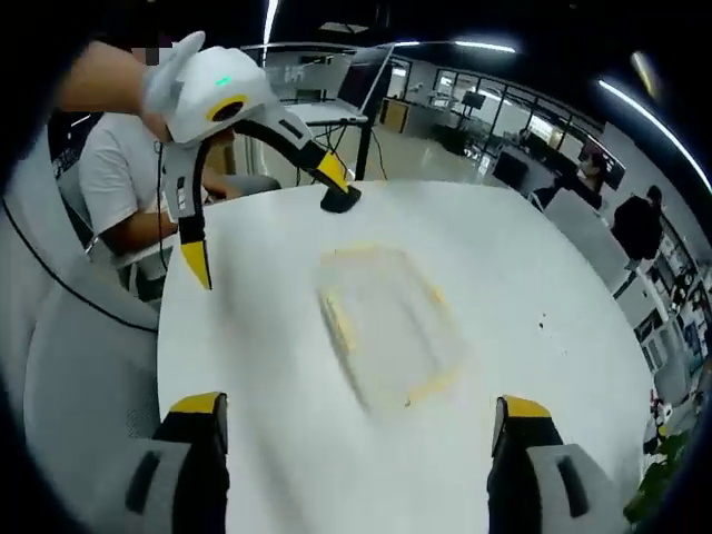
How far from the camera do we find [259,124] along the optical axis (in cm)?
15.4

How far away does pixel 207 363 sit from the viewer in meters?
0.225

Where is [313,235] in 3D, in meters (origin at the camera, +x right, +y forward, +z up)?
(-0.076, 0.392, 0.083)

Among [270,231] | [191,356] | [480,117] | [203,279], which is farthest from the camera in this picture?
[480,117]

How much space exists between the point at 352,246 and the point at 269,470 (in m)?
0.339

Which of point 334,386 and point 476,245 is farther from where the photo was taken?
point 476,245

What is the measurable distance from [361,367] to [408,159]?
3311 mm

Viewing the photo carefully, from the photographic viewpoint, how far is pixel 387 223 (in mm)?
446

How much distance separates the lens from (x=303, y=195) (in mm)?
479

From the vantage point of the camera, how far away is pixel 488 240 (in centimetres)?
46.8

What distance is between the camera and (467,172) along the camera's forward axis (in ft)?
9.958

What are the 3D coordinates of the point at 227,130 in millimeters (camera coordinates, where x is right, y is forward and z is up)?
(-121, 159, 142)

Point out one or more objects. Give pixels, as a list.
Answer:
- seated person (117, 178)

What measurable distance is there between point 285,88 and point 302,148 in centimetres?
595.8

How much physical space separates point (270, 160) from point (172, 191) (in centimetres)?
279.0

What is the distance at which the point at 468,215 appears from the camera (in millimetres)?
530

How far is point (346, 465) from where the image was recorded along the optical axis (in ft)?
0.593

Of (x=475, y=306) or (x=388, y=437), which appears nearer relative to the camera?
(x=388, y=437)
